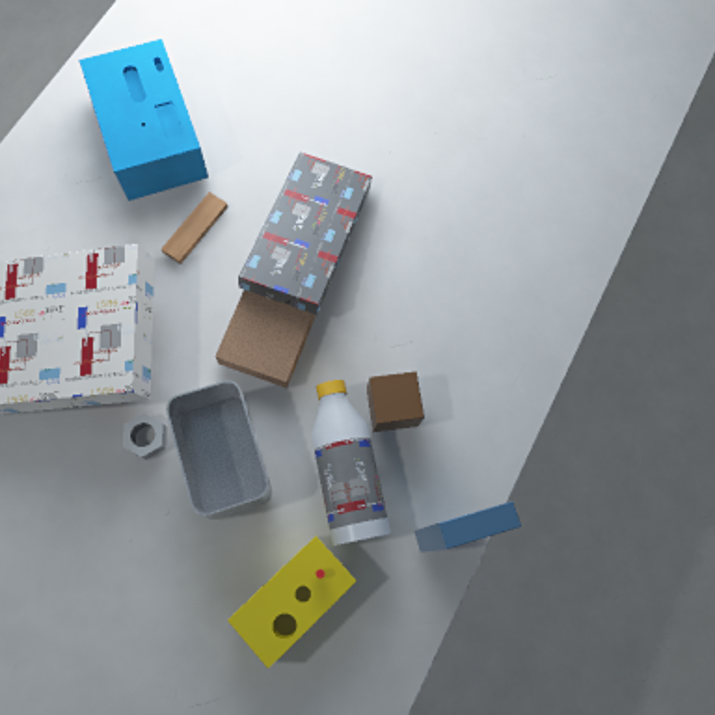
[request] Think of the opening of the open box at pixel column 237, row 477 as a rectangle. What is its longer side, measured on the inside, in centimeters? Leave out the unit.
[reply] 11.4
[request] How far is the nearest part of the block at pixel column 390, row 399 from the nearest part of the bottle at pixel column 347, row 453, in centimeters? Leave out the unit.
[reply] 0.7
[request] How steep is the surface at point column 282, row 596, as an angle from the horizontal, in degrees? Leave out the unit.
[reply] 0
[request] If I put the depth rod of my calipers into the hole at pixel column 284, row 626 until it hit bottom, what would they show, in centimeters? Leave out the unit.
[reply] 3.0
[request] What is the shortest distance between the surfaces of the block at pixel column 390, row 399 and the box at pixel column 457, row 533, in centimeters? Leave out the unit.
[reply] 10.0
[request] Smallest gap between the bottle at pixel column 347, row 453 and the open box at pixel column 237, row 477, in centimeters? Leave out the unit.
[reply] 4.8
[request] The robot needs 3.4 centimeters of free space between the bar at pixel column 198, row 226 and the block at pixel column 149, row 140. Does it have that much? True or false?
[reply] false
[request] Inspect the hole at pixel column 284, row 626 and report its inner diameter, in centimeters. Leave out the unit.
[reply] 2.2
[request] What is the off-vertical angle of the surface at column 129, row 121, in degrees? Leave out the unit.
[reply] 90
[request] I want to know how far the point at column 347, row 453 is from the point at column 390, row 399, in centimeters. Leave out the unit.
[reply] 7.0
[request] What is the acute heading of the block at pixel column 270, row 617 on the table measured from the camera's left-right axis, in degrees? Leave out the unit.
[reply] 43
